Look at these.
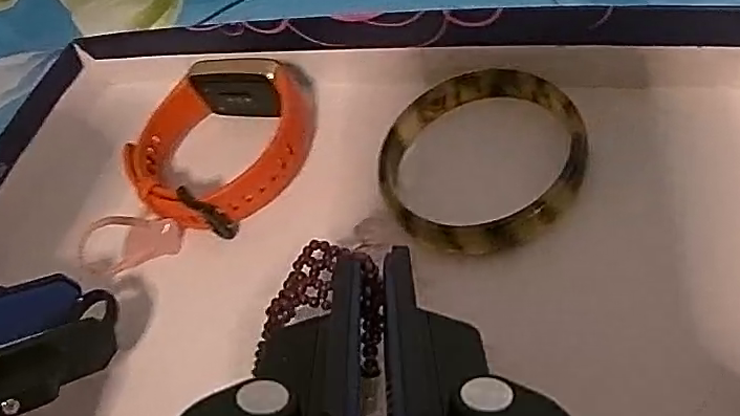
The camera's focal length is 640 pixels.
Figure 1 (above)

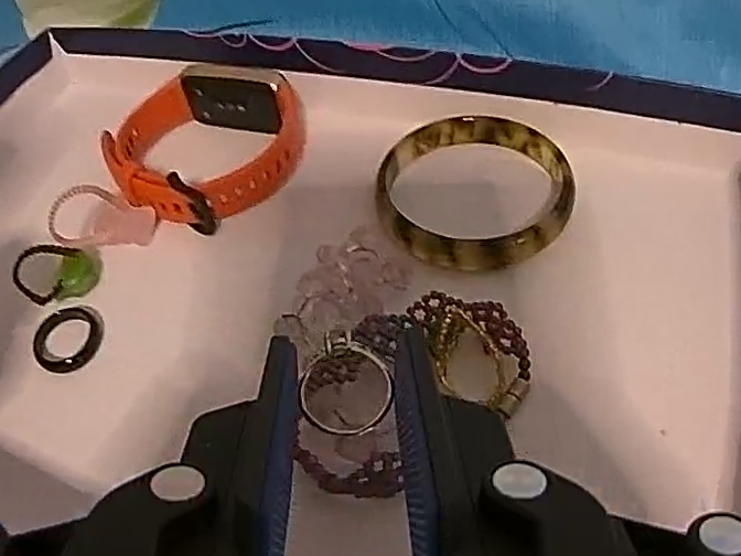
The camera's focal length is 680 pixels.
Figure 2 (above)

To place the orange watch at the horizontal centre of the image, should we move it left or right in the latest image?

right

